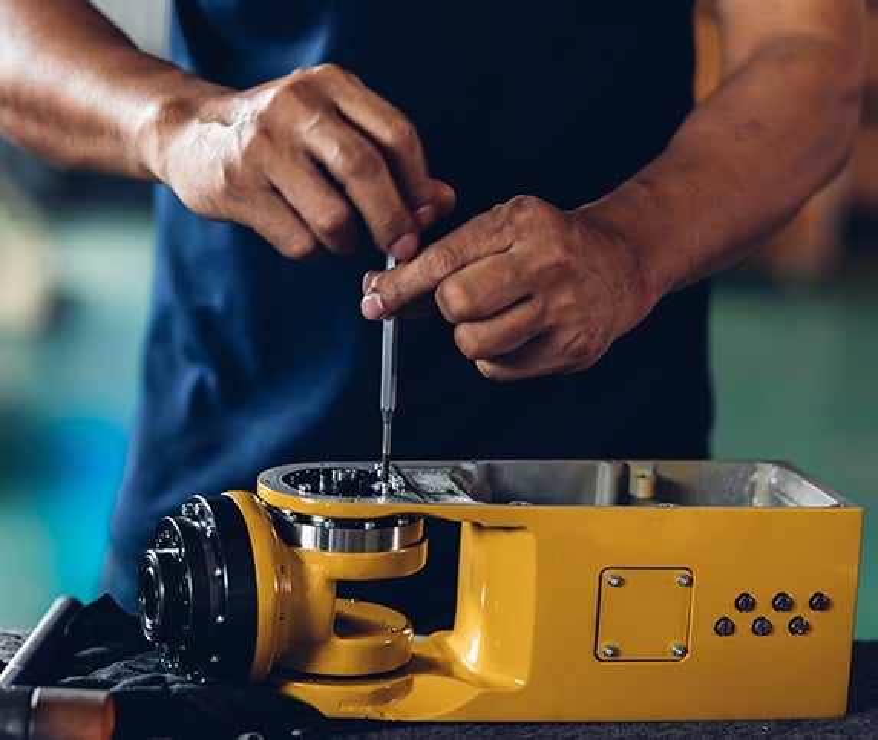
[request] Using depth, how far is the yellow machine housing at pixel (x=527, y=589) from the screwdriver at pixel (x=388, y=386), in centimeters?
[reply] 13.3
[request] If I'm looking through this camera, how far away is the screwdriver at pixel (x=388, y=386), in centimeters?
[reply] 114.0
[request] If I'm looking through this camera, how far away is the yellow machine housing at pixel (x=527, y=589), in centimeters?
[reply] 109.9
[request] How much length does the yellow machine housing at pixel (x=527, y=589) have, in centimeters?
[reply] 36.9
